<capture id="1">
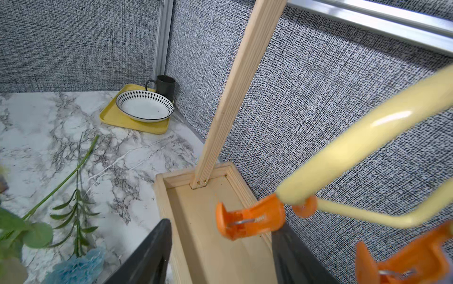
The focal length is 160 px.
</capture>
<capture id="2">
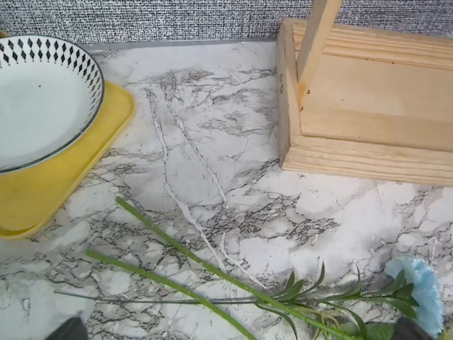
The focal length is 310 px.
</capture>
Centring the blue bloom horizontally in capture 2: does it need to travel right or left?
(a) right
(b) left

(b)

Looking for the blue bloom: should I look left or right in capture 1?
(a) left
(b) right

(a)

